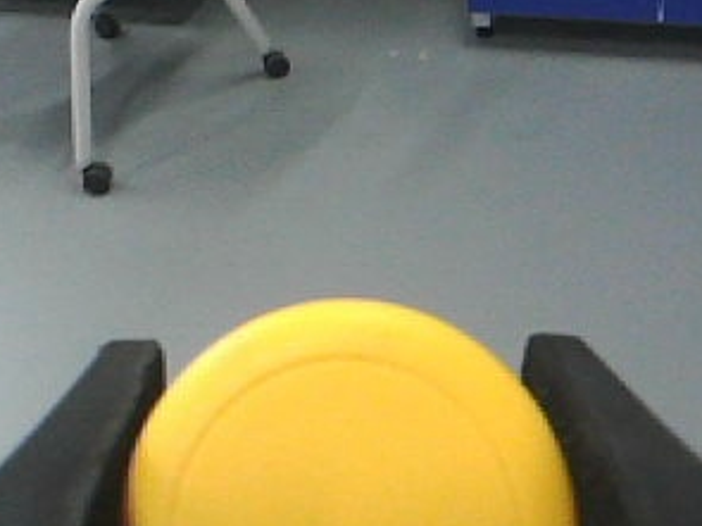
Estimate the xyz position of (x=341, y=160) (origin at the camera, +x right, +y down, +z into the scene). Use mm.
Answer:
(-18, -188, 2152)

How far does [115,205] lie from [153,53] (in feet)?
2.069

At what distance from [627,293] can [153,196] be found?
847 millimetres

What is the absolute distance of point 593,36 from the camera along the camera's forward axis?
247.9cm

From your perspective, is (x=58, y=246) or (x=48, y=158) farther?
(x=48, y=158)

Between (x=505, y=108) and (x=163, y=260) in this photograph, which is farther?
(x=505, y=108)

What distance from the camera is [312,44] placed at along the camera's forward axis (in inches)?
100.94

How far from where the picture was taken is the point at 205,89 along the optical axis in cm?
242.5

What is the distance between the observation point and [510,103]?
227.1 cm

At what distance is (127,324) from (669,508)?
176.2 cm

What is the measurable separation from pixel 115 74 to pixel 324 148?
605 millimetres

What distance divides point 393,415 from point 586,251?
1805 mm

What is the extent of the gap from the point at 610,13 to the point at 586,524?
7.738 feet

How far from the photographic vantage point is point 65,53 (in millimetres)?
2630

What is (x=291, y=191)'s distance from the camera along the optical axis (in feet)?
6.813

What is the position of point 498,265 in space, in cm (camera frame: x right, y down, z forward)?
(23.1, 0.3, 185.7)

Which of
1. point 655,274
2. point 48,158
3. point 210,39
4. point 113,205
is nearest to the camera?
point 655,274

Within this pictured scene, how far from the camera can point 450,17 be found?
2617 millimetres

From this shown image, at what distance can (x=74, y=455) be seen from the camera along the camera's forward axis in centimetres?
9.4

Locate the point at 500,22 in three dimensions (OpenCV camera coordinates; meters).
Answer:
(0.332, -0.532, 2.564)

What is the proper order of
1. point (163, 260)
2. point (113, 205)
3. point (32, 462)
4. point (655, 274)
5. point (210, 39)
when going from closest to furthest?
point (32, 462) → point (655, 274) → point (163, 260) → point (113, 205) → point (210, 39)

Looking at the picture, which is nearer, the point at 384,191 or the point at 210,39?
the point at 384,191

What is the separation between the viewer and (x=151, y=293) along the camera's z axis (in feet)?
6.121
